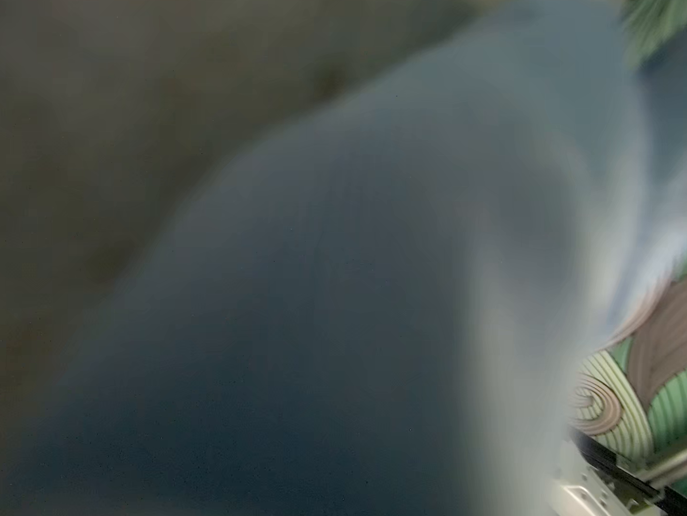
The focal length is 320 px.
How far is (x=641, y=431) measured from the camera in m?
0.648

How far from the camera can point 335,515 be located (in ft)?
0.212

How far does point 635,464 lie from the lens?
0.664 metres

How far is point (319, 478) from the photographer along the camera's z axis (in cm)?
4.5

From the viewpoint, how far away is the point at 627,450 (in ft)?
2.207

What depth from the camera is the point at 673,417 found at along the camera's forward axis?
612 millimetres
